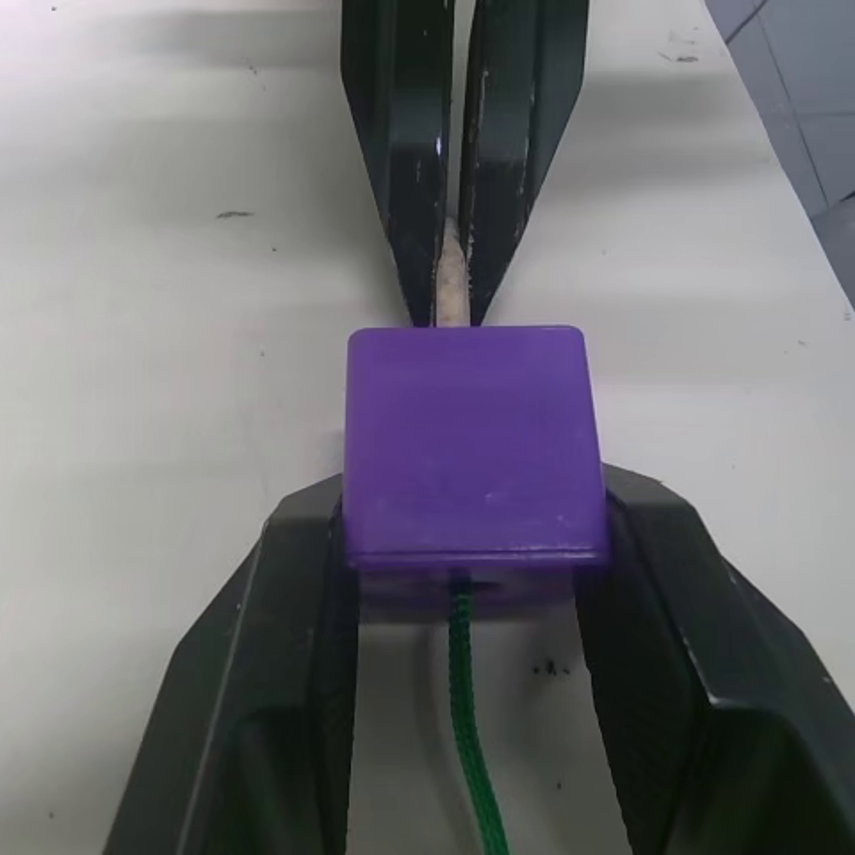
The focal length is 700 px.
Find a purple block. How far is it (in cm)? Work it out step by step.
Pixel: (474, 447)
Edges: (344, 471), (602, 471)
Span in the image = 602 - 344 = 258 px
Physical span ≈ 2.9 cm
Depth = focal length · physical span / span in the image = 700 · 2.9 / 258 = 7.9 cm
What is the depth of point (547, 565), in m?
0.072
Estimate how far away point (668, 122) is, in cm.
14.2
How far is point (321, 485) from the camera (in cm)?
8.7
